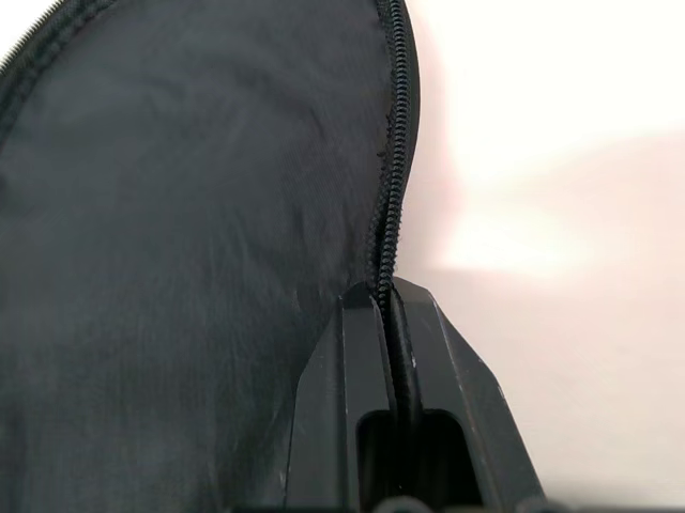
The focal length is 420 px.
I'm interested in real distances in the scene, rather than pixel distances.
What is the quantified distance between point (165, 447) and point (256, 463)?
0.025 m

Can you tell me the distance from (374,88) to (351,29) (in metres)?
0.028

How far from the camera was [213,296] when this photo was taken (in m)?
0.108

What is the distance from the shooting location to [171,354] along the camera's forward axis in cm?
10.4

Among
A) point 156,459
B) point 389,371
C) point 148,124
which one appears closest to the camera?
point 389,371

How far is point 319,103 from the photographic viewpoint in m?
0.126

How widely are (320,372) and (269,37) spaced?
0.398 ft

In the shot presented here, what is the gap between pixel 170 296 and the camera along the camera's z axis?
4.36 inches

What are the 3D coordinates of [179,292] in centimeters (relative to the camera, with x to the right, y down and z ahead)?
(-4.1, 1.0, 11.1)

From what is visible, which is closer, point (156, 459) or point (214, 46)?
point (156, 459)

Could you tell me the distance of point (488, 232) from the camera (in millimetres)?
114

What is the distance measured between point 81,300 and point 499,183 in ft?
0.400

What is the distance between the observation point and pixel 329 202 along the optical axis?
0.109m

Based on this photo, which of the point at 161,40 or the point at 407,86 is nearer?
the point at 407,86

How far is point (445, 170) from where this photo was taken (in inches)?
4.91

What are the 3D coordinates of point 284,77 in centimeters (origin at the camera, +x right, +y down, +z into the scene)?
(-1.7, -5.7, 13.4)

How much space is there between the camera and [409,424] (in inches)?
2.52

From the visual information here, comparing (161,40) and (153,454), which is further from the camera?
(161,40)

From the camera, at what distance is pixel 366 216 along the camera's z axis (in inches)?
4.07

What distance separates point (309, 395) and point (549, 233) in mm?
83

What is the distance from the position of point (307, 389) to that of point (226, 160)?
8.4cm

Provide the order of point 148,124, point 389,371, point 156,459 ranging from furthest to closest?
point 148,124, point 156,459, point 389,371

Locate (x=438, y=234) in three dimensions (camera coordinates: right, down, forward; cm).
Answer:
(2.8, -0.6, 11.6)
